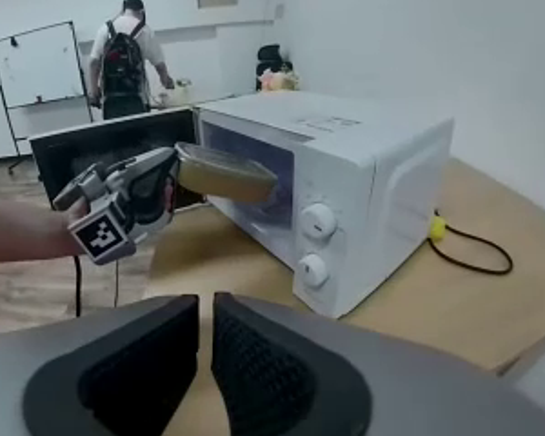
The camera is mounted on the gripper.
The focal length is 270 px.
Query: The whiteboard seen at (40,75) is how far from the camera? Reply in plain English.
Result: The estimated depth of the whiteboard seen at (40,75) from the camera is 210.2 cm.
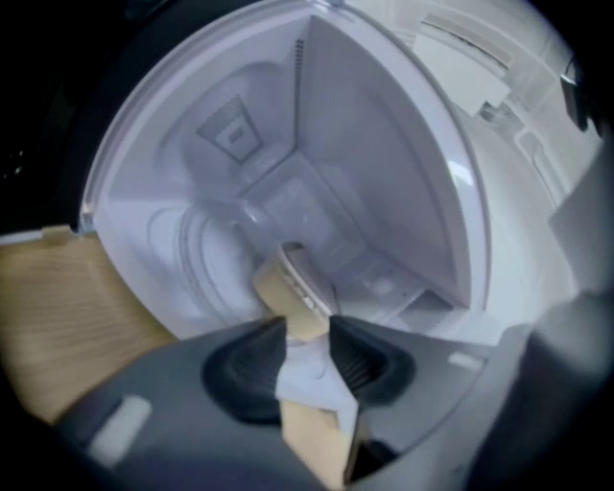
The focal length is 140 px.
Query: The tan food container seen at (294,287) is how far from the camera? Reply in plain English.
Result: The estimated depth of the tan food container seen at (294,287) from the camera is 12.5 cm.
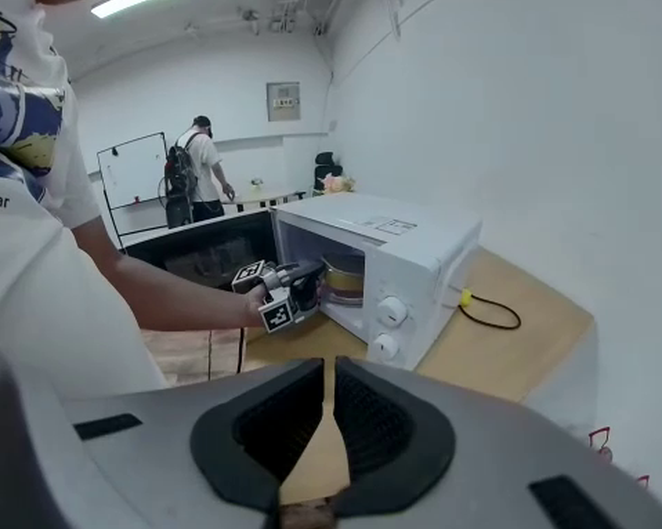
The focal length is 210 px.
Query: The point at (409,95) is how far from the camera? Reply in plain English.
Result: The estimated depth of the point at (409,95) from the camera is 110.8 cm.
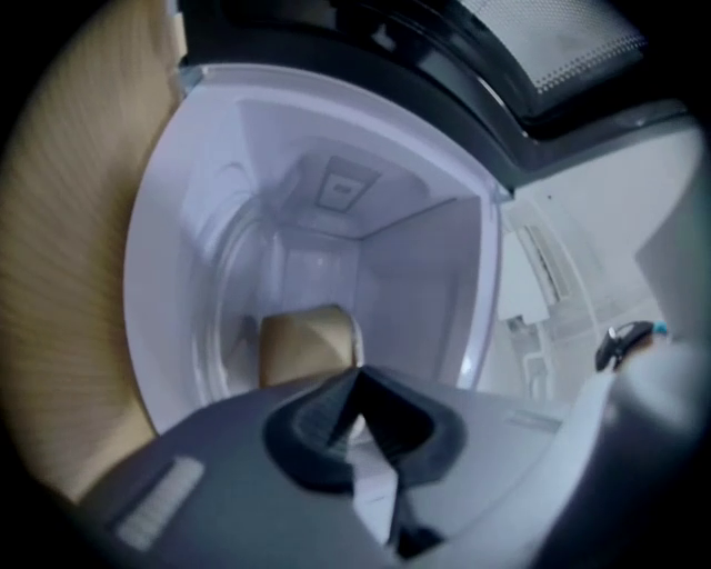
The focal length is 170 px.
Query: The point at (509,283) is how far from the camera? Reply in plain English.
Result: The estimated depth of the point at (509,283) from the camera is 140.8 cm.
